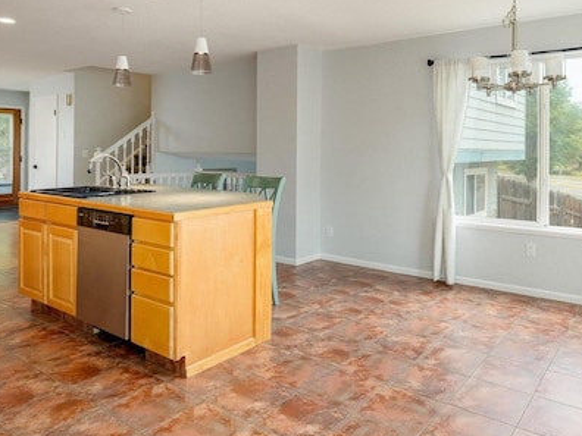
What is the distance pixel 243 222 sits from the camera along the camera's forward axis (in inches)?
122

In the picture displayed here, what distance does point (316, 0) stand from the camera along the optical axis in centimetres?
370

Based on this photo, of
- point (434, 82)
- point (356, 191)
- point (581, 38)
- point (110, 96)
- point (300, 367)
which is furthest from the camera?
point (110, 96)

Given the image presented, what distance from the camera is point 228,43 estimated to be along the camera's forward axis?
5313 mm

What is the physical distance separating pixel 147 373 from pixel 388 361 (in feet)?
4.59

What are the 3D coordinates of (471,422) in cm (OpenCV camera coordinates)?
(85, 96, 227)

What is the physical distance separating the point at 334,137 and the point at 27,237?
311cm

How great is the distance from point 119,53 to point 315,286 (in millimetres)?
3751

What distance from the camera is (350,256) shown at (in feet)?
18.2

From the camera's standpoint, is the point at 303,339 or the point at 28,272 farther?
the point at 28,272

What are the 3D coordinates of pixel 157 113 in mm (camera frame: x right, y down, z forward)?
(-2046, -1647, 7890)

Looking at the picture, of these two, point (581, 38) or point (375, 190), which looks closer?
point (581, 38)

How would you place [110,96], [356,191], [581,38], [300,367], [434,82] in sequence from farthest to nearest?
1. [110,96]
2. [356,191]
3. [434,82]
4. [581,38]
5. [300,367]

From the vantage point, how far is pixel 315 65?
5508mm

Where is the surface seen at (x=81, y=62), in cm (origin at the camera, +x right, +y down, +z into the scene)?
(-275, -209, 679)

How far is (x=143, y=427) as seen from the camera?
235cm

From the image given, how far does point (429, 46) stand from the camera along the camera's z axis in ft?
15.3

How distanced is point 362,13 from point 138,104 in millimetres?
5278

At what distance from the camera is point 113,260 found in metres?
3.13

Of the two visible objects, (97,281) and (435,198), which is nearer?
(97,281)

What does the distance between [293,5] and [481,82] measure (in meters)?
1.71

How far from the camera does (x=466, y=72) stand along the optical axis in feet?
14.3

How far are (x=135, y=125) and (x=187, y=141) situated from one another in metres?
1.36
